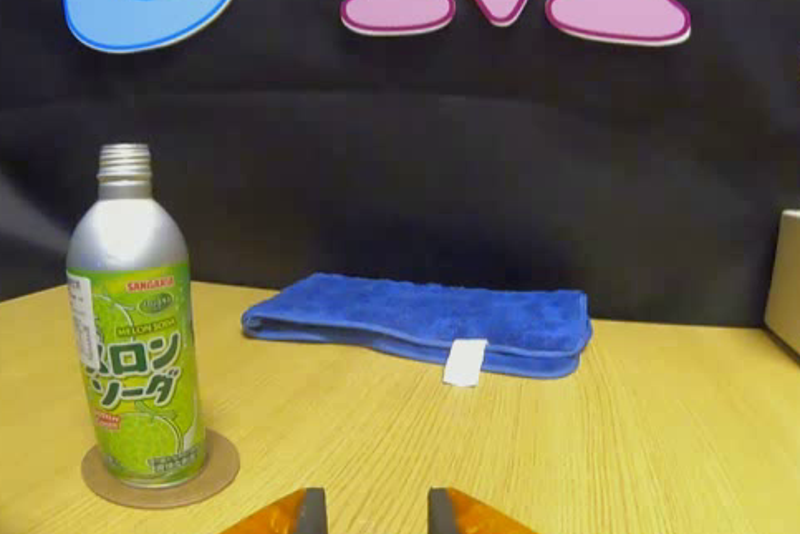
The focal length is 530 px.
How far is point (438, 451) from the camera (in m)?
0.329
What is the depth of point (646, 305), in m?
0.606
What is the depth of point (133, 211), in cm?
24.5
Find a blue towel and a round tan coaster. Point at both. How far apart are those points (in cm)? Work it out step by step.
Blue towel: at (398, 317), depth: about 58.2 cm
Round tan coaster: at (141, 496), depth: about 25.4 cm
Offset across the image: about 17.9 cm
Depth offset = 58.2 - 25.4 = 32.8 cm
Total distance = sqrt(offset across the image^2 + depth offset^2) = sqrt(17.9^2 + 32.8^2) = 37.4 cm
